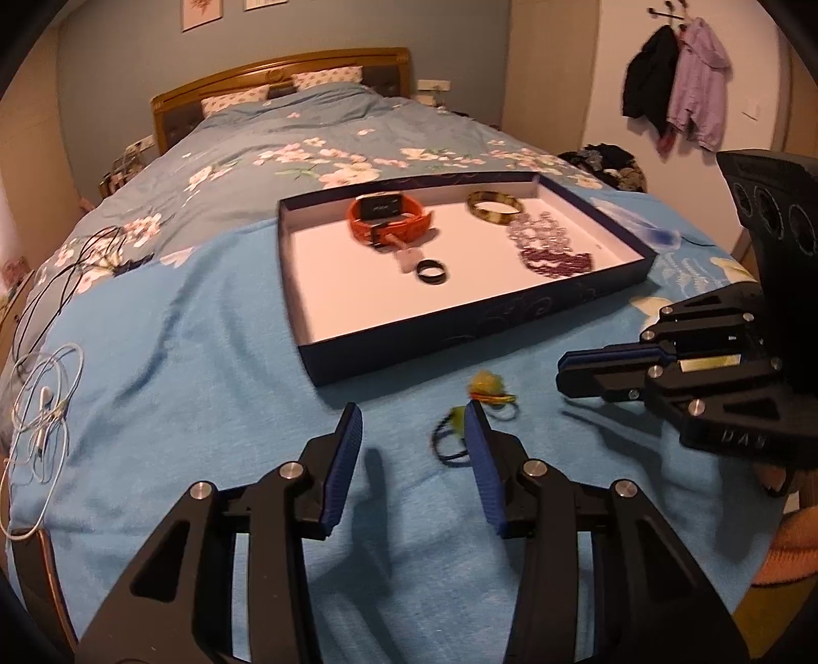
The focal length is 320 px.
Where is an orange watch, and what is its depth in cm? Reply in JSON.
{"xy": [370, 213], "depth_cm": 27.2}
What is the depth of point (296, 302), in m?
0.189
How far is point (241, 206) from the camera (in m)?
0.420
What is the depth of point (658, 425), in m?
0.138
